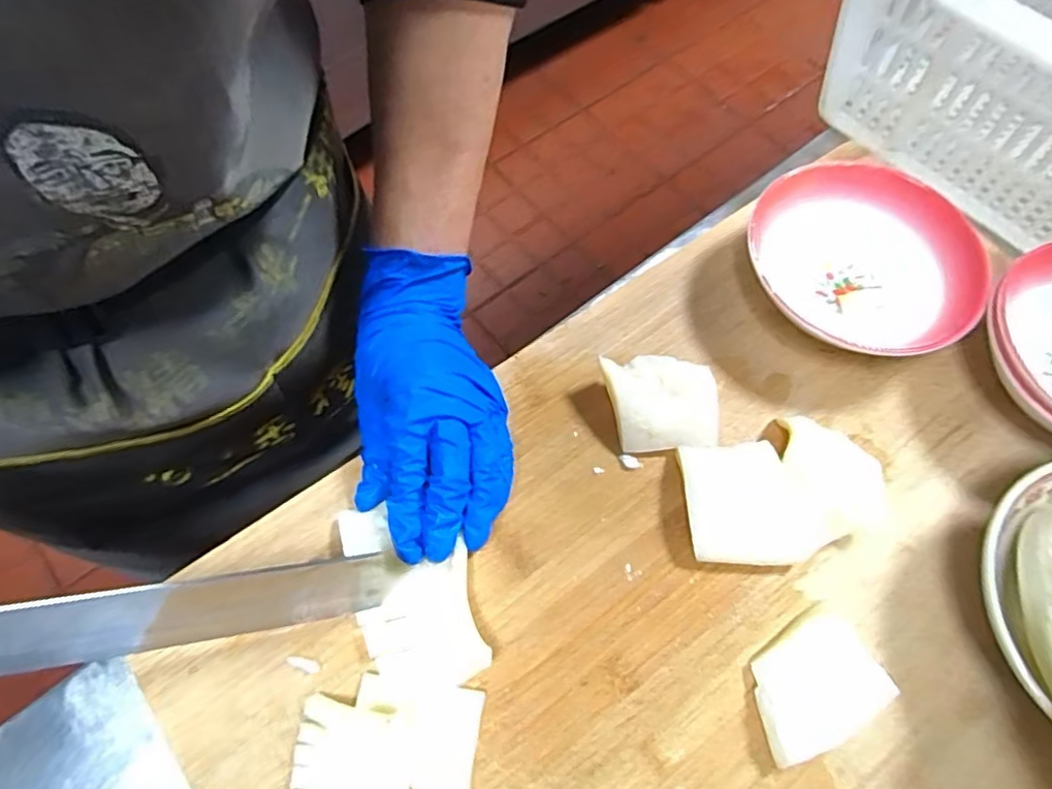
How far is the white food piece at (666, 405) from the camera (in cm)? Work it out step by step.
Edges: (609, 398), (719, 398)
Actual span ≈ 6.2 cm
Apparent span = 719 - 609 = 110 px
Focal length ≈ 640 px
Depth = focal length · actual span / apparent span = 640 · 6.2 / 110 = 36.1 cm
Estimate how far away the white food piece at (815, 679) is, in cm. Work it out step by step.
Edges: (775, 766), (892, 678)
Actual span ≈ 7.1 cm
Apparent span = √((892 - 775)² + (766 - 678)²) = 146 px
Depth = focal length · actual span / apparent span = 640 · 7.1 / 146 = 31.1 cm
